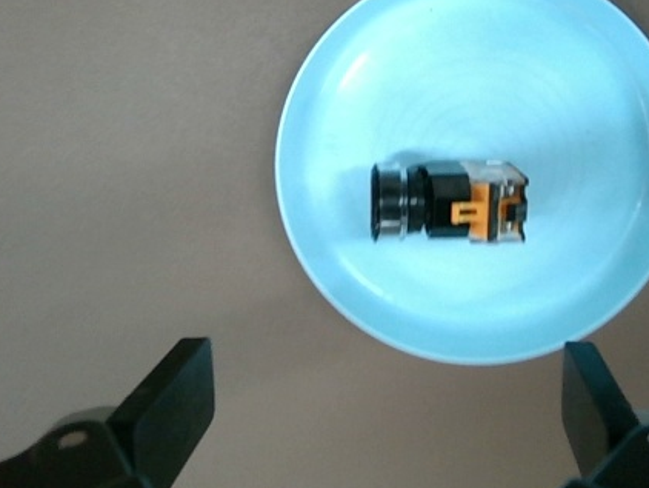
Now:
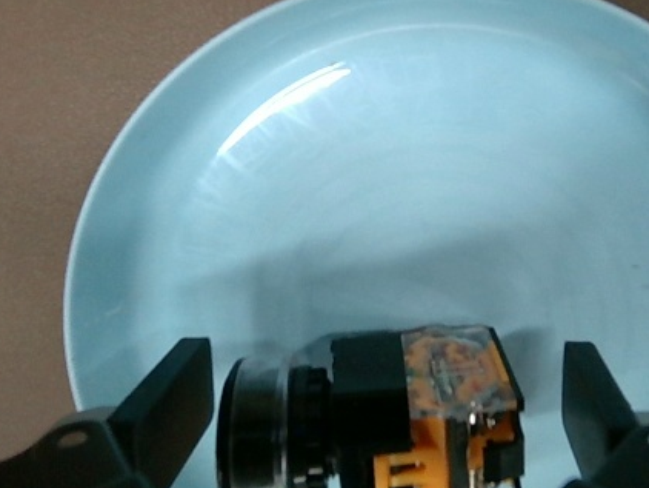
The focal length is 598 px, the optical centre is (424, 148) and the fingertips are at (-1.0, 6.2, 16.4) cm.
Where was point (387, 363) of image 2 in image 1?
[455, 166]
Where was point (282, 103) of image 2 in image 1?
[399, 30]
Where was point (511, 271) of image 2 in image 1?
[519, 130]
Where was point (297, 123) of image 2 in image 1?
[407, 41]
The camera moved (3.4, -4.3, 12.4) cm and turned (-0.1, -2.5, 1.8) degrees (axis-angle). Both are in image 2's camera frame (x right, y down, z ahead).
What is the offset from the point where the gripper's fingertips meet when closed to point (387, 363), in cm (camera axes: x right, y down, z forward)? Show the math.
In image 1: (455, 166)
Lens distortion: small
Corrected for the turn = (455, 166) rotated by (0.1, 2.5, -1.8) degrees = (482, 164)
Disparity in y = 164 - 363 = -199 px
Pixels from centre = 164 - 148 = 16 px
Depth = (focal length × move down - pixels from centre × move ahead) / disparity = (598 × (-4.3) - 16 × 12.4) / (-199) = (-2571.4 - 198.4) / (-199) = -2769.8 / (-199) = 13.9 cm
Right of the camera = (x - centre x) × depth / focal length = (387 - 424) × 13.9 / 598 = -0.9 cm
Down from the camera = (y - centre y) × depth / focal length = (363 - 148) × 13.9 / 598 = 5.0 cm
From the fingertips = (right, down, depth) - fingertips = (-0.9, 5.0, 13.9) - (-1.0, 6.2, 16.4) = (0.1, -1.2, -2.5) cm
Between the fingers? maybe
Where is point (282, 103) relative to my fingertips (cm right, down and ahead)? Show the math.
In image 1: (399, 30)
Lens distortion: small
Corrected for the turn = (399, 30) rotated by (0.1, 2.5, -1.8) degrees = (421, 29)
Disparity in x = 421 - 282 = 139 px
Pixels from centre = 421 - 424 = -3 px
Depth = (focal length × move right - pixels from centre × move ahead) / disparity = (598 × 3.4 - (-3) × 12.4) / 139 = (2033.2 - (-37.2)) / 139 = 2070.4 / 139 = 14.9 cm
Right of the camera = (x - centre x) × depth / focal length = (282 - 424) × 14.9 / 598 = -3.5 cm
Down from the camera = (y - centre y) × depth / focal length = (103 - 148) × 14.9 / 598 = -1.1 cm
From the fingertips = (right, down, depth) - fingertips = (-3.5, -1.1, 14.9) - (-1.0, 6.2, 16.4) = (-2.5, -7.3, -1.5) cm
Between the fingers? no
